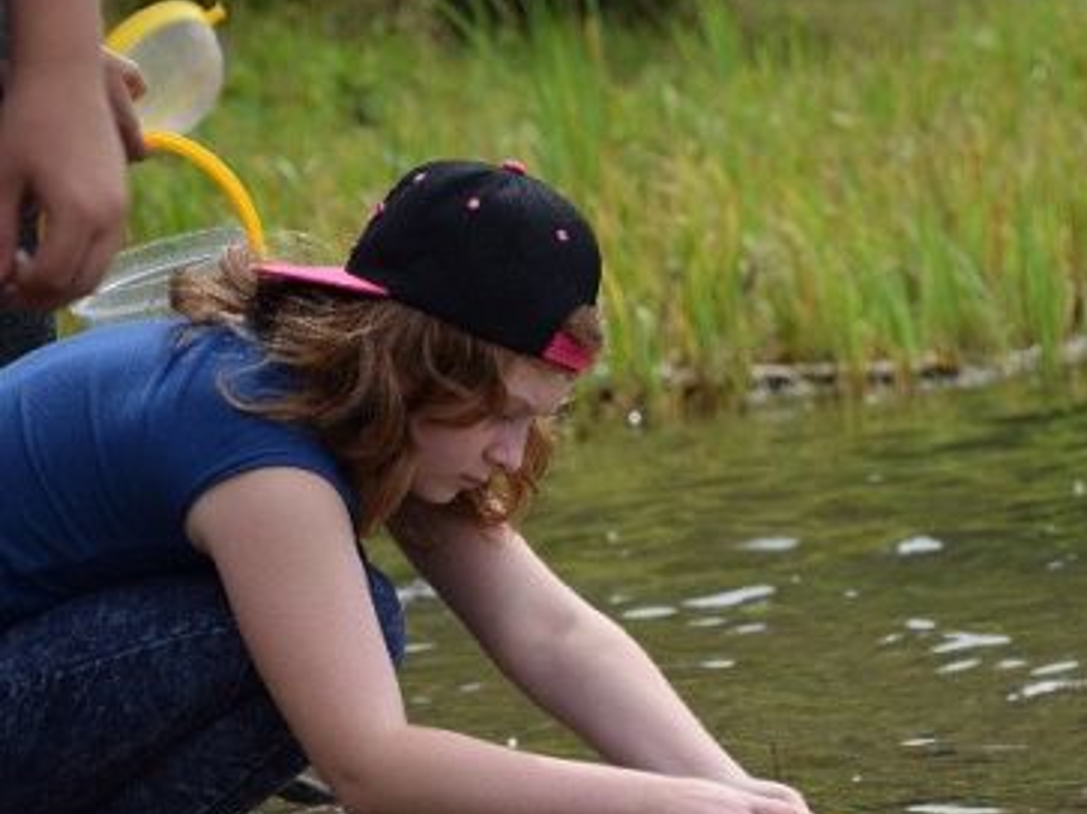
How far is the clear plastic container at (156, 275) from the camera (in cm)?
600.7
